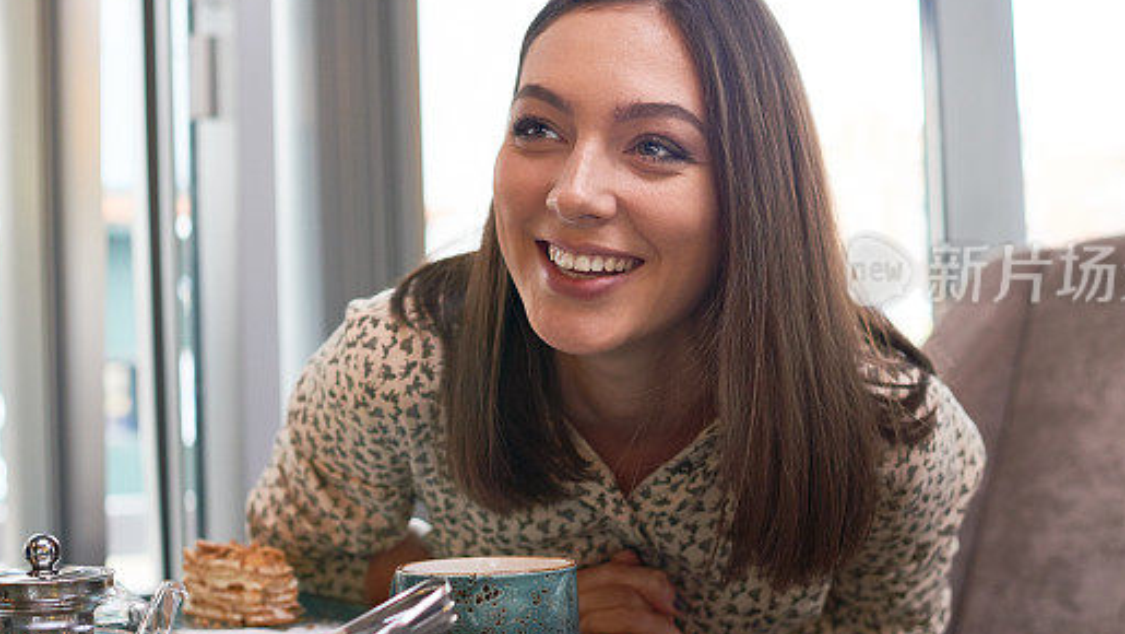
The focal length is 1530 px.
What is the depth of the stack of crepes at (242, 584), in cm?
118.2
